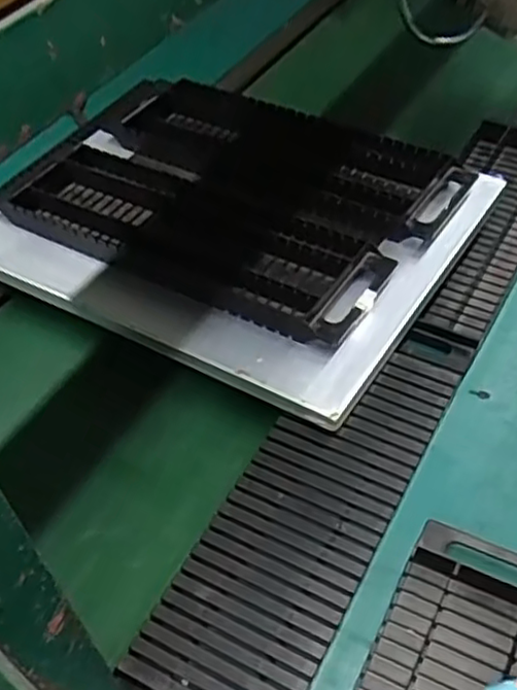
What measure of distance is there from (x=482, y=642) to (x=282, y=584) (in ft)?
0.55

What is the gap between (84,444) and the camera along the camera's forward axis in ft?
2.27

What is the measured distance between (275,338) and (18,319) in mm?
298

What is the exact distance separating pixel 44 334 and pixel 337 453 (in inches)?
13.94

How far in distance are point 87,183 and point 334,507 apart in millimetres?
520

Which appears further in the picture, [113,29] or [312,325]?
[312,325]

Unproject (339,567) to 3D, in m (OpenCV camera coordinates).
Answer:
(0.067, 0.184, 0.552)

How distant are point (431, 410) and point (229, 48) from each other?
3.798 feet

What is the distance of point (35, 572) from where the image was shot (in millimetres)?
297

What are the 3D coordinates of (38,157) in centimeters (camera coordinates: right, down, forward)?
(-27.6, -22.9, 91.9)

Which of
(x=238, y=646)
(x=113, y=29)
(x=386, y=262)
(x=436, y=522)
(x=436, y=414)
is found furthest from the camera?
(x=386, y=262)

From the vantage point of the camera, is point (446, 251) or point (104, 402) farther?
point (446, 251)

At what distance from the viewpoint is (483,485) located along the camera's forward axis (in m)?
0.65

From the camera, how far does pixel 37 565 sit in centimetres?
29.7

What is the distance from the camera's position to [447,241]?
31.80 inches

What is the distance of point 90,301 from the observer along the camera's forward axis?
0.76 m

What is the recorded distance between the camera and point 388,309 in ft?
2.38

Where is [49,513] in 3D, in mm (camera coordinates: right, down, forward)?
(-197, 161, 644)

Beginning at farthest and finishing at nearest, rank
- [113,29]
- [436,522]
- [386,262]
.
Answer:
[386,262], [436,522], [113,29]

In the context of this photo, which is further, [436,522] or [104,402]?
[104,402]

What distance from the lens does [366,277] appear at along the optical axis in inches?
29.02

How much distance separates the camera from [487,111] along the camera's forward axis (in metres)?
1.19

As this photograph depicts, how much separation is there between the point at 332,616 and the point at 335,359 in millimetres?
243
